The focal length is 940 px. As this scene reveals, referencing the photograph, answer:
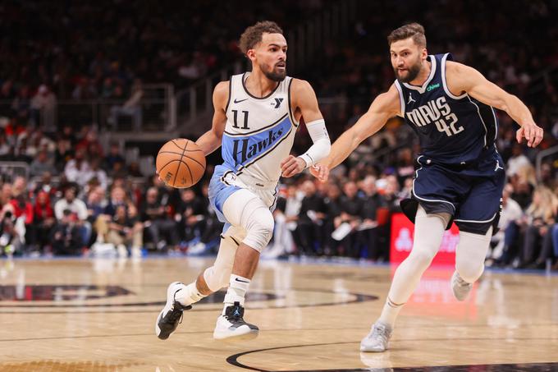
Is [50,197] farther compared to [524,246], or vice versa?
[50,197]

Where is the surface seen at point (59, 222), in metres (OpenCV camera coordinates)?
(-4.37, 0.73, 18.62)

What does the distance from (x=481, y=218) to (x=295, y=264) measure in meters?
10.1

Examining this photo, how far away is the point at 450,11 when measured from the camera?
77.2 feet

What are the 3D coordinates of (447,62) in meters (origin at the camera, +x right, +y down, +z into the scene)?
(1.13, -0.82, 6.26)

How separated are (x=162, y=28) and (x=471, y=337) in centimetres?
2003

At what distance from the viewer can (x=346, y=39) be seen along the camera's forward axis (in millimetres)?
25375

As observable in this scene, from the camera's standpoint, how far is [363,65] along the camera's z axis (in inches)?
914

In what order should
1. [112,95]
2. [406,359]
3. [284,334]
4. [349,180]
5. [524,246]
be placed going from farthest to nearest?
[112,95] > [349,180] > [524,246] > [284,334] > [406,359]

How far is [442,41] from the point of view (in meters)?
22.9

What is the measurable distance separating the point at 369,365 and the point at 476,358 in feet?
2.49

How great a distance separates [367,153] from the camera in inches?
802

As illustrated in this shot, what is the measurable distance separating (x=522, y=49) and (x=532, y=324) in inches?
568

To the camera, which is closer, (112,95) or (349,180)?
(349,180)

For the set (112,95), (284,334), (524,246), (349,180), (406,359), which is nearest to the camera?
(406,359)

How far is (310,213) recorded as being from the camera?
1798 centimetres

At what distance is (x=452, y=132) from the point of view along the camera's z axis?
6.22 metres

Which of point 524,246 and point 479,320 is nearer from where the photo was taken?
point 479,320

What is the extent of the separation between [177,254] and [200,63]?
7.08m

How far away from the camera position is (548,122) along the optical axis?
59.6 ft

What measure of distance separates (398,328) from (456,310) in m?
1.60

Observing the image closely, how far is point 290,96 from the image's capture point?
20.6ft

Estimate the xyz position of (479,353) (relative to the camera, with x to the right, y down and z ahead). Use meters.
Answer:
(1.29, 1.08, 6.03)
